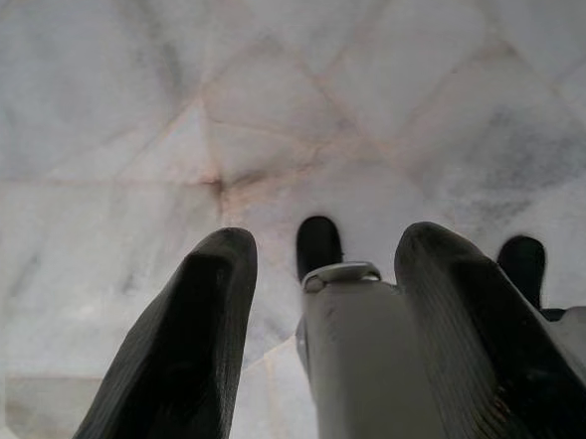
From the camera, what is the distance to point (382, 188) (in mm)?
640

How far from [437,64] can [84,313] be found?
70.3cm

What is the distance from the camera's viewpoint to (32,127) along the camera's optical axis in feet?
2.165

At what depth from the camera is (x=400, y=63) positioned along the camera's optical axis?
631 mm

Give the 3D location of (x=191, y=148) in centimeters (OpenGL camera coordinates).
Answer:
(-16.4, 11.4, -65.0)

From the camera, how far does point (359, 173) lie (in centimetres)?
64.0

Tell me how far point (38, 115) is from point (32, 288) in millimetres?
287

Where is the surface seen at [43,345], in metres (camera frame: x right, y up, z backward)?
(-0.421, -0.212, -0.683)

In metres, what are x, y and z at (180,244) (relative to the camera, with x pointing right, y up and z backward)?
(-0.184, -0.041, -0.660)

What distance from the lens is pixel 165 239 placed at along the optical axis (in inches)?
26.01

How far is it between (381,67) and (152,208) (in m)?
0.430

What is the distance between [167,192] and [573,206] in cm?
65.0

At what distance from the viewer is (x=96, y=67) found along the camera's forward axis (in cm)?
65.1

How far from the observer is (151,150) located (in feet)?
2.144

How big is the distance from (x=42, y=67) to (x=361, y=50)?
1.692 feet

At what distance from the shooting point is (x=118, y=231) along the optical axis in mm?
664

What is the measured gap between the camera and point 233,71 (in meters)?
0.642

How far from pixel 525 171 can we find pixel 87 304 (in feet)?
2.445
